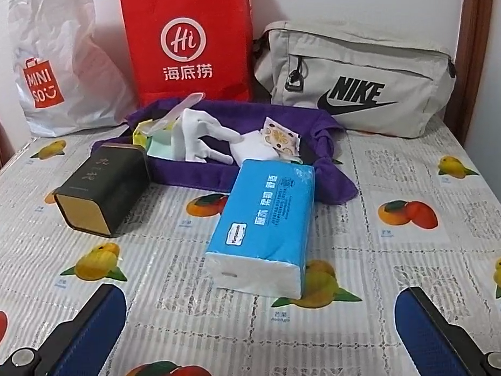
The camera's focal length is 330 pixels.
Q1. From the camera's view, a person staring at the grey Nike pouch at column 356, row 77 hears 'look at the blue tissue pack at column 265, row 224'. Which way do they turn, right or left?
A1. left

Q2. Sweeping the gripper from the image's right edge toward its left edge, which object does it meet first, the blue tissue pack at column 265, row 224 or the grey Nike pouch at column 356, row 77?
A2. the grey Nike pouch

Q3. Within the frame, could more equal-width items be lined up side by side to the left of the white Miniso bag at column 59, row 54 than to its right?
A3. no

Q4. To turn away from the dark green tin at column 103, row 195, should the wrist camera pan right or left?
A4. right

